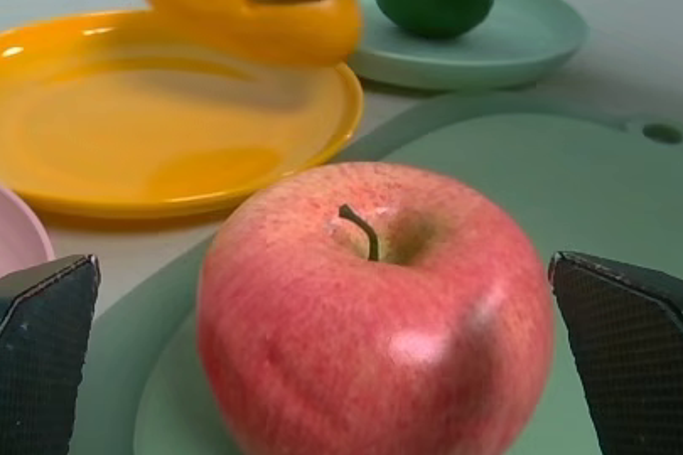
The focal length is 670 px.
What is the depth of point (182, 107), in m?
0.317
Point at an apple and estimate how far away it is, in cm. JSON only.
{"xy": [376, 329], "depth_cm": 11.7}
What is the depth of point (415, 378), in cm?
11.5
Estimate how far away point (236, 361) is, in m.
0.126
